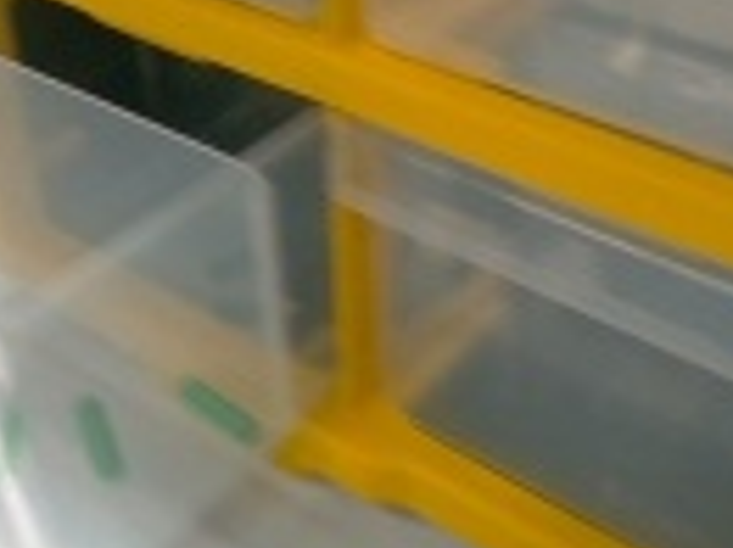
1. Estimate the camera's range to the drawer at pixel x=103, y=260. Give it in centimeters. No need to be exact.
By my estimate, the drawer at pixel x=103, y=260 is 21 centimetres from the camera.
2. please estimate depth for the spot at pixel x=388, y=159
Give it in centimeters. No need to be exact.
The distance from the camera to the spot at pixel x=388, y=159 is 24 centimetres.
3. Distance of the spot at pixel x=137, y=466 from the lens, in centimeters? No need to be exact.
By my estimate, the spot at pixel x=137, y=466 is 24 centimetres from the camera.
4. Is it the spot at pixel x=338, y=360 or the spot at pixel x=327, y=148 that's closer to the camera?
Between the spot at pixel x=338, y=360 and the spot at pixel x=327, y=148, the one that comes first in depth is the spot at pixel x=327, y=148.
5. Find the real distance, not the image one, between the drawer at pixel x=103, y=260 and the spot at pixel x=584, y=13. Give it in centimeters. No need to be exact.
Between the drawer at pixel x=103, y=260 and the spot at pixel x=584, y=13, the distance is 9 centimetres.
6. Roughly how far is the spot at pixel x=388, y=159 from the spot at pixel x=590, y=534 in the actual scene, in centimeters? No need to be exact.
A straight line from the spot at pixel x=388, y=159 to the spot at pixel x=590, y=534 would be 9 centimetres long.
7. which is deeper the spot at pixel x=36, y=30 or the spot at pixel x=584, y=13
Of the two, the spot at pixel x=36, y=30 and the spot at pixel x=584, y=13, the farther is the spot at pixel x=36, y=30.
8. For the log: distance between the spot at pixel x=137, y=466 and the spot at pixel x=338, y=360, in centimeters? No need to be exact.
Going straight from the spot at pixel x=137, y=466 to the spot at pixel x=338, y=360 covers 6 centimetres.
